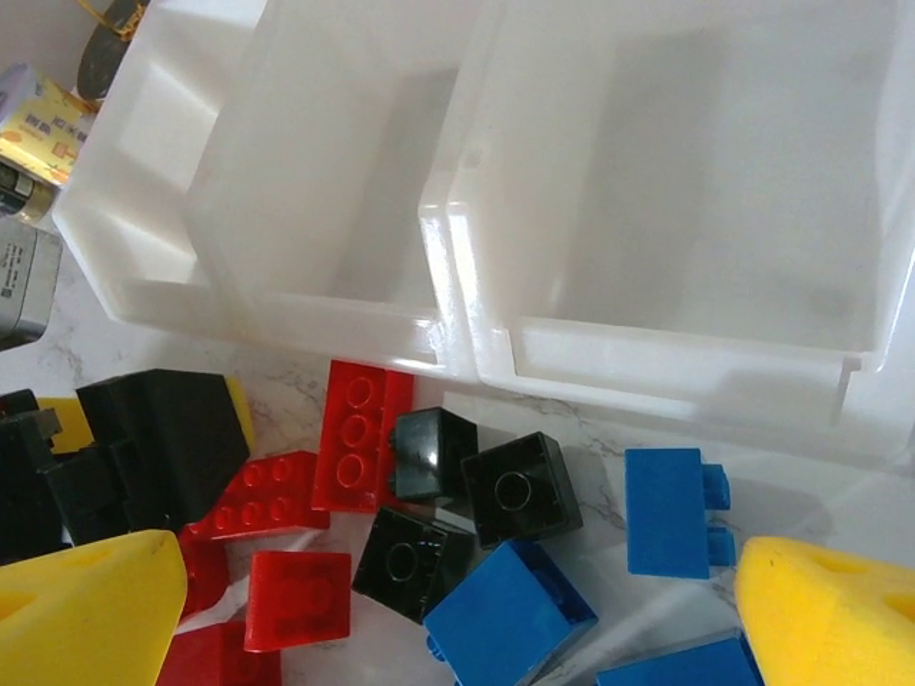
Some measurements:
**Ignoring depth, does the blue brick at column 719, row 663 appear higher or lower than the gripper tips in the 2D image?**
lower

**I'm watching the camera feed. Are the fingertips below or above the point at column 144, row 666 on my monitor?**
above

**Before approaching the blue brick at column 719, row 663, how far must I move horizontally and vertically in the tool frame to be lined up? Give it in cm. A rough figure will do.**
7 cm to the right; 6 cm down

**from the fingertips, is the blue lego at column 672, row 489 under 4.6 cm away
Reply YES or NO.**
NO

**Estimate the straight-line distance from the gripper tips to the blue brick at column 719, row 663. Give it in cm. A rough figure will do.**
9 cm

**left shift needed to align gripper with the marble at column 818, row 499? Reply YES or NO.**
NO

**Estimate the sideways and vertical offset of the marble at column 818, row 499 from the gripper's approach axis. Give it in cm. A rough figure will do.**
11 cm to the right; 4 cm down

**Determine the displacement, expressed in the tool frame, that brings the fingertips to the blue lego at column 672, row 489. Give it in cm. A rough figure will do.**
5 cm to the right; 2 cm down; 5 cm forward

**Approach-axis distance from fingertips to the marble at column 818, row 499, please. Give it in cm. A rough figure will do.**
6 cm

